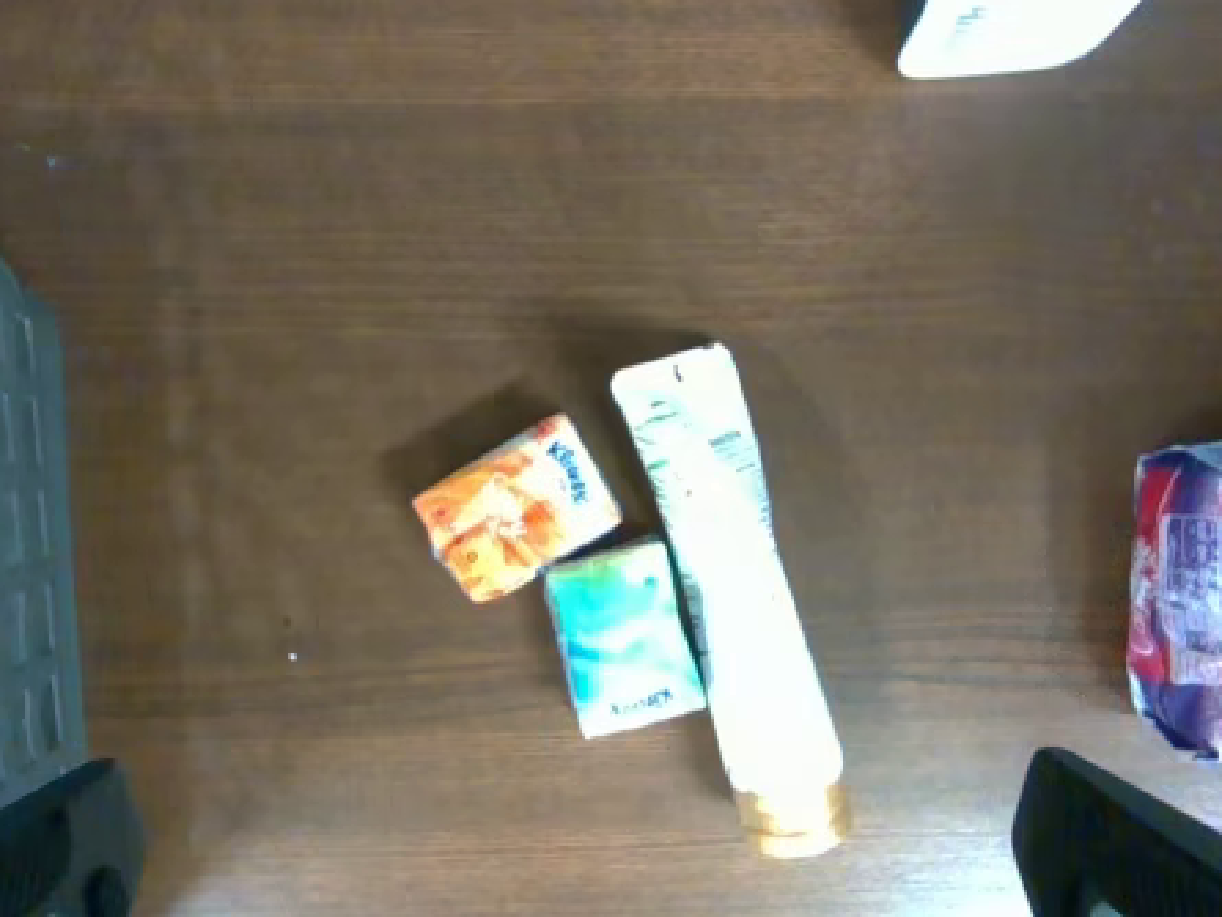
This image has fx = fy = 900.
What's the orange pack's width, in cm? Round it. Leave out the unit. 5
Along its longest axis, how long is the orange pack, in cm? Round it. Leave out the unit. 8
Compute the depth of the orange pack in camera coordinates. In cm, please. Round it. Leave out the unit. 37
